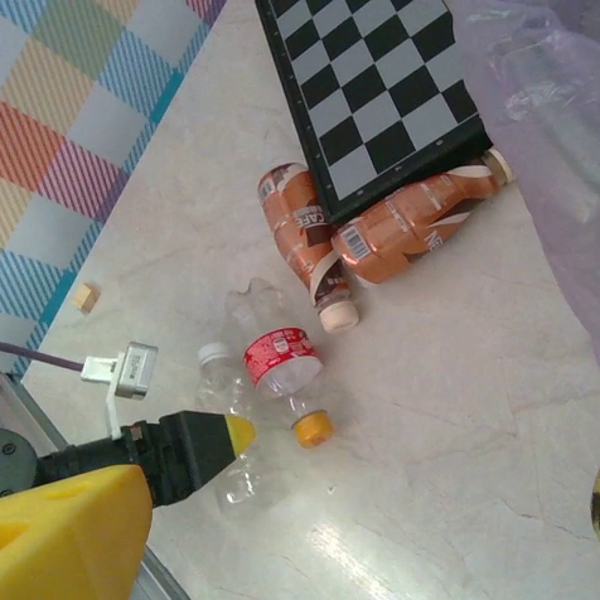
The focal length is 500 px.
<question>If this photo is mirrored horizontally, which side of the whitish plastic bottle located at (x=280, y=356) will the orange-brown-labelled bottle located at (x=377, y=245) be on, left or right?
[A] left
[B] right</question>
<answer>A</answer>
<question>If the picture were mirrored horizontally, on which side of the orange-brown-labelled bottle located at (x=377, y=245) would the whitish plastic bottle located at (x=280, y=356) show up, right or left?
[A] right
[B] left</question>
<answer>A</answer>
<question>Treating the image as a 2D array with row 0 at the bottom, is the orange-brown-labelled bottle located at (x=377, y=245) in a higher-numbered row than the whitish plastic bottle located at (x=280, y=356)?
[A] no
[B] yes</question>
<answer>B</answer>
